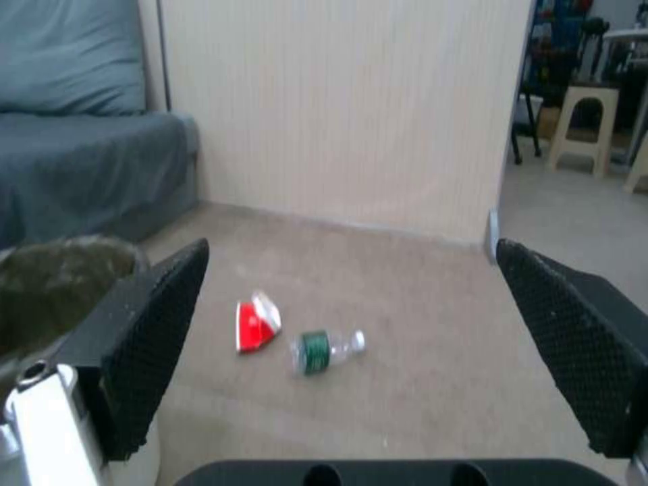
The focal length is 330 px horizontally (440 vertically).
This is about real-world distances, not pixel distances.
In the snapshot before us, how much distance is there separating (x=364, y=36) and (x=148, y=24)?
84.4 cm

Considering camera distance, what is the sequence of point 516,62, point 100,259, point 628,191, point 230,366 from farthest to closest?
point 628,191 > point 516,62 > point 230,366 > point 100,259

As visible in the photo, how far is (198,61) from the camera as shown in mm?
1269

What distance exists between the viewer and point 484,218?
3.927 feet

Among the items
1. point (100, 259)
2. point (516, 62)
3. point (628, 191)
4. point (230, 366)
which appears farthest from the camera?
point (628, 191)

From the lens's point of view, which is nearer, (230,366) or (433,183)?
(230,366)

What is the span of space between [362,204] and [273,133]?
404 millimetres

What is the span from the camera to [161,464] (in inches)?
19.93

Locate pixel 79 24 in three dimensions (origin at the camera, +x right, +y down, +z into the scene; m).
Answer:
(-0.868, -0.585, 1.157)

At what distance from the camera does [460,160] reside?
1.157 meters

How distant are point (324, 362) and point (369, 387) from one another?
0.098 m

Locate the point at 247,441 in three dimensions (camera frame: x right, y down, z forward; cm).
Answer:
(-12.7, 24.5, 54.2)

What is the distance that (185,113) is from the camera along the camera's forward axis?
134.2 centimetres

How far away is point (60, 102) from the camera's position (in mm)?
1109

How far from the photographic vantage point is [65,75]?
3.649ft

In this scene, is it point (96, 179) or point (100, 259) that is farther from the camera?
point (96, 179)

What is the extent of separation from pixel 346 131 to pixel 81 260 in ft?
3.047

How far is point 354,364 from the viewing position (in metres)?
0.694

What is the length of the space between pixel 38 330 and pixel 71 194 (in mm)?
466

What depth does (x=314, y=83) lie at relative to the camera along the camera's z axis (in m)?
1.193

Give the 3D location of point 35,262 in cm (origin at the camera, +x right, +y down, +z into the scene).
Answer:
(-39.7, 1.9, 44.8)

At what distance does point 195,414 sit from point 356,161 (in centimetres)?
88.4

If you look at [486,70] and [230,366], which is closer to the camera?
[230,366]
